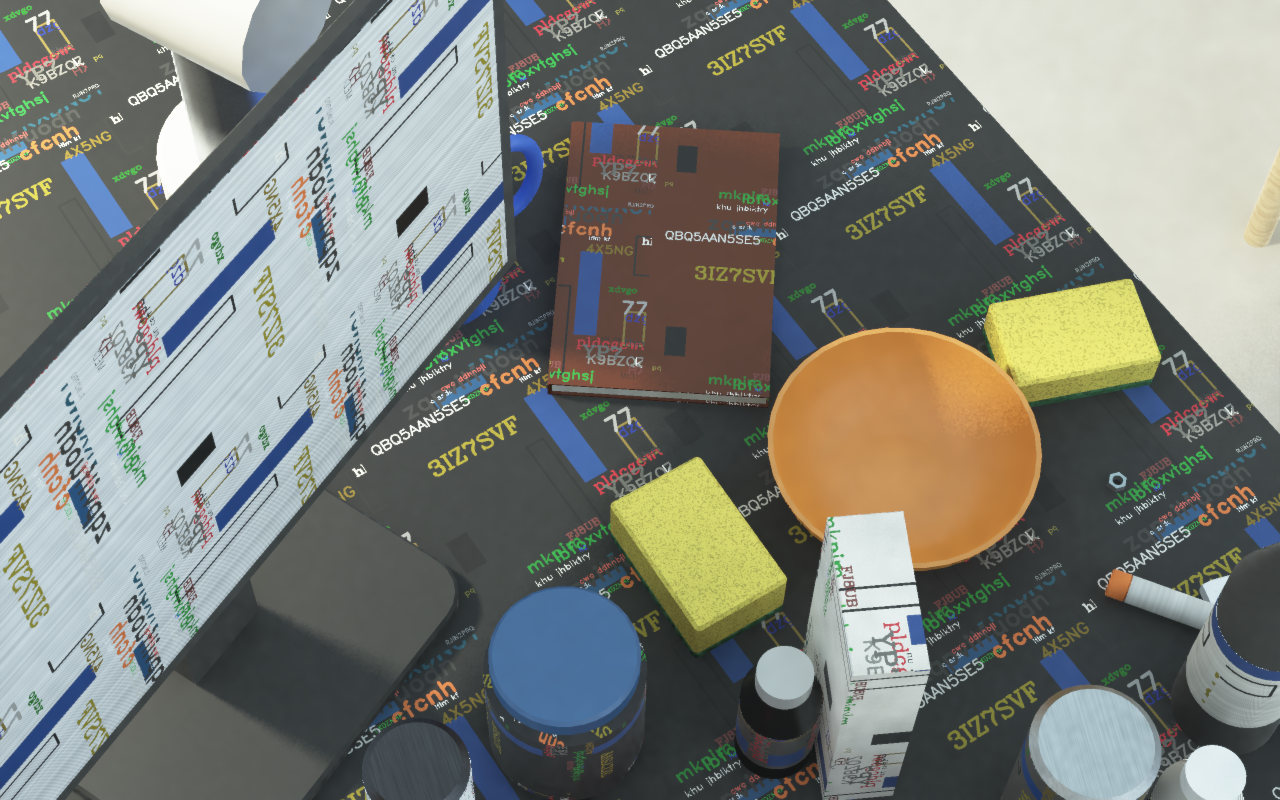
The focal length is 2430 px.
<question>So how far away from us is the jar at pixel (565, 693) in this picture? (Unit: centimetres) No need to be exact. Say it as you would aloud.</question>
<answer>one hundred twenty-four centimetres</answer>
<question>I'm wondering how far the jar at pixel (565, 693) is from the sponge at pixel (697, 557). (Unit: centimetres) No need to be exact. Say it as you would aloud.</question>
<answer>fifteen centimetres</answer>
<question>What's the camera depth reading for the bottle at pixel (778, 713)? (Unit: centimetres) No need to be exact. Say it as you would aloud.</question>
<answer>one hundred twenty-six centimetres</answer>
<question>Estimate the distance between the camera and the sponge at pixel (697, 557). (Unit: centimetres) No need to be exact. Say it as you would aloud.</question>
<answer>one hundred thirty-five centimetres</answer>
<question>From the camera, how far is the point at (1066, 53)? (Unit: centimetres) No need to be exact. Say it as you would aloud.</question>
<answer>two hundred seventy centimetres</answer>
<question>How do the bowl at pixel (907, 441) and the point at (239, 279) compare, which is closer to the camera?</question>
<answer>the point at (239, 279)</answer>
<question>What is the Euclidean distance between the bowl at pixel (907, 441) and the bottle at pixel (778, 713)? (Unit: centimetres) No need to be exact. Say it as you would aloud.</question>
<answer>twenty-three centimetres</answer>
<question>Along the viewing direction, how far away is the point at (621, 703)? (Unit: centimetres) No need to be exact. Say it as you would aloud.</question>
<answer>one hundred twenty-four centimetres</answer>
